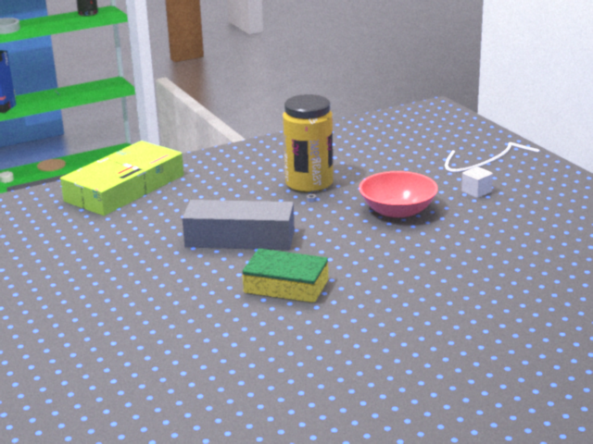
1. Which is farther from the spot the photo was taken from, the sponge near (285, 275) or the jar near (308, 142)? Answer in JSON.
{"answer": "jar"}
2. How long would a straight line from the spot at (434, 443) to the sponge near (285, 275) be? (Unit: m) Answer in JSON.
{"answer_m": 0.33}
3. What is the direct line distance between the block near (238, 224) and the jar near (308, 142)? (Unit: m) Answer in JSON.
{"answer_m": 0.20}
